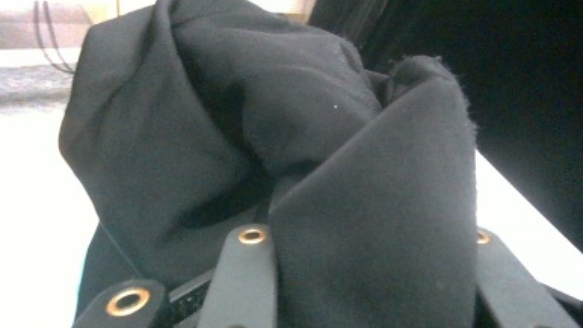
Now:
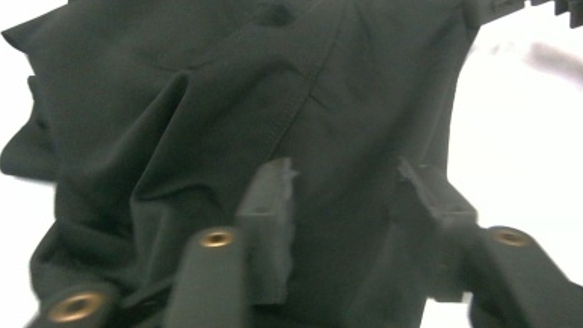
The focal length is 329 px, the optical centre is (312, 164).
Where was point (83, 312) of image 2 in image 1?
on the gripper
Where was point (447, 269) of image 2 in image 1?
on the gripper
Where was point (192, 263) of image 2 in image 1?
on the gripper
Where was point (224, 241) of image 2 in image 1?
on the gripper
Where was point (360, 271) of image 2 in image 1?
out of view
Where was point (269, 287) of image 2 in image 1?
on the gripper
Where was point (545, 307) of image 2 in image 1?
on the gripper
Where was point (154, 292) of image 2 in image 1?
on the gripper
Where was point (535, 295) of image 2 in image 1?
on the gripper
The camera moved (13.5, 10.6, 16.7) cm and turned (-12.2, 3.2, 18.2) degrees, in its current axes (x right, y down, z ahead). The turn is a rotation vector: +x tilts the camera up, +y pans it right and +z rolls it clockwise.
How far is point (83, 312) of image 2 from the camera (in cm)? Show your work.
Match in image 1: it moves with the camera, so can't triangulate
Estimated depth ≈ 5.3 cm
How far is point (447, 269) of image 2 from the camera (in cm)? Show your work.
Match in image 1: it moves with the camera, so can't triangulate
Estimated depth ≈ 6.7 cm
